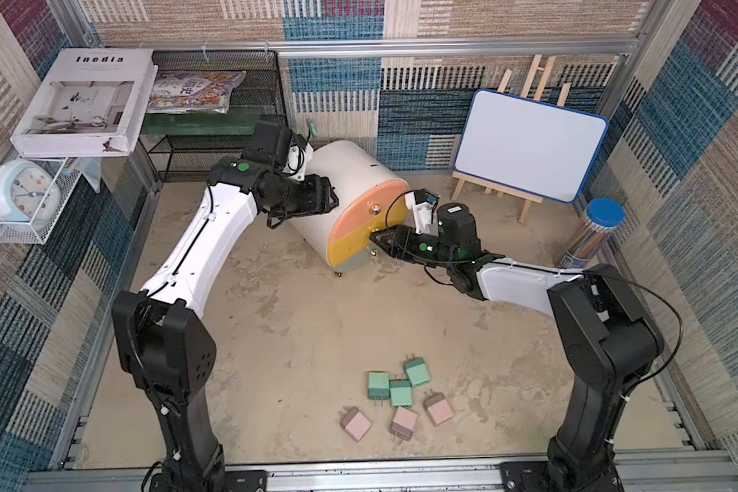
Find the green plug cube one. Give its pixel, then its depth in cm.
(418, 373), 86.5 cm
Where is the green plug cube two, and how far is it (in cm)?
(378, 387), 84.3 cm
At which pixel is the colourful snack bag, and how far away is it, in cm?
(174, 90), 86.0 cm
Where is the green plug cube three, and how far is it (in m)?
(400, 389), 0.846 m
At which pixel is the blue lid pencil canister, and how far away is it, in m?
(603, 215), 0.876 m
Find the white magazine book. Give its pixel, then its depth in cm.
(89, 102), 76.2 cm
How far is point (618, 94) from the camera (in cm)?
104.6
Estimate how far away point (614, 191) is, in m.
1.094
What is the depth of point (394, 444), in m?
0.800
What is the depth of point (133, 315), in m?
0.476
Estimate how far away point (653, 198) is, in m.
0.957
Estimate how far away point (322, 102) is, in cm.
110.1
